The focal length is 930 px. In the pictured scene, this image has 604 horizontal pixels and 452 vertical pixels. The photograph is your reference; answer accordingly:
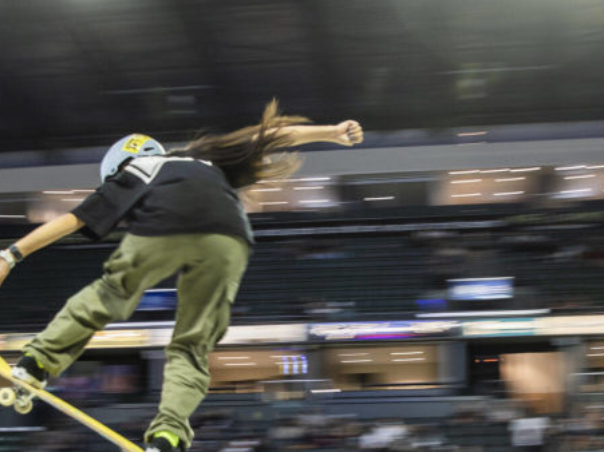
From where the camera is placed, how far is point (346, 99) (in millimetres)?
16379

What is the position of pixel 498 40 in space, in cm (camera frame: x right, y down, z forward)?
(285, -270, 1454)

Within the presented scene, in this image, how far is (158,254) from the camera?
7.71 ft

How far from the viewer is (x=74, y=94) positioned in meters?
16.0

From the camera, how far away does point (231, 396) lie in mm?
11920

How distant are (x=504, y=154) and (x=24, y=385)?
633 inches

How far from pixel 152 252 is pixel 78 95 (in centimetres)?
1429

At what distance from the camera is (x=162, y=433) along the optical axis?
2.25 metres

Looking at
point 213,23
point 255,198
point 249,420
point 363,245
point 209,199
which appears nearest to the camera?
point 209,199

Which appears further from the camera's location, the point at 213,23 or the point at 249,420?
the point at 213,23

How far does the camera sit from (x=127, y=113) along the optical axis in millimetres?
16591

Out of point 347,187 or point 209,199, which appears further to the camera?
point 347,187

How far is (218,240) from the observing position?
2.40 meters

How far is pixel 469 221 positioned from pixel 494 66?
2853mm

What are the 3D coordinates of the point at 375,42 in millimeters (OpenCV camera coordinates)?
(1068, -2743, 14588)

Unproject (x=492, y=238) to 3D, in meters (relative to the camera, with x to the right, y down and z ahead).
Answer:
(3.14, 0.24, 16.21)

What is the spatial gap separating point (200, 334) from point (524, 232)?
564 inches

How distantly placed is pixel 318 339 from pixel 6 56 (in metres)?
6.68

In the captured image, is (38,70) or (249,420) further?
(38,70)

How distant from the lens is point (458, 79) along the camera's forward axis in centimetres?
1581

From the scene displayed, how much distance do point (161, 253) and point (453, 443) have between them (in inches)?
364

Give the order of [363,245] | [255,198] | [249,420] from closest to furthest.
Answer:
1. [255,198]
2. [249,420]
3. [363,245]

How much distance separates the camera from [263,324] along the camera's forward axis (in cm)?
1498
